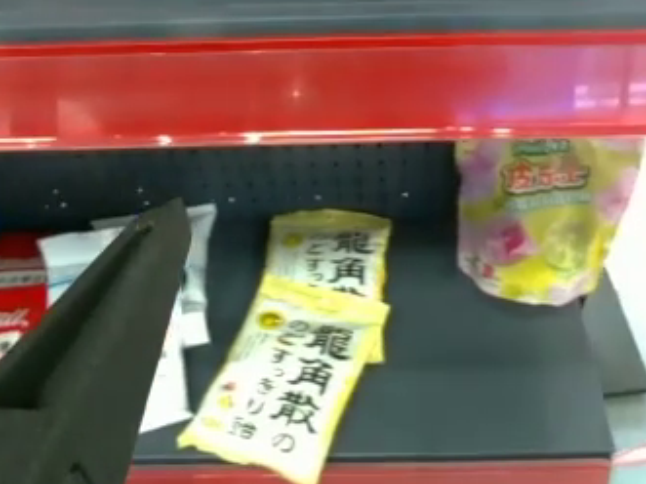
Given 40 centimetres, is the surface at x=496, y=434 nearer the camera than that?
Nope.
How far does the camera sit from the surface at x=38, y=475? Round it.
7 centimetres.
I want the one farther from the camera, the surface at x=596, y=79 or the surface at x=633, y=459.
The surface at x=633, y=459.
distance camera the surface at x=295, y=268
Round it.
67 centimetres.
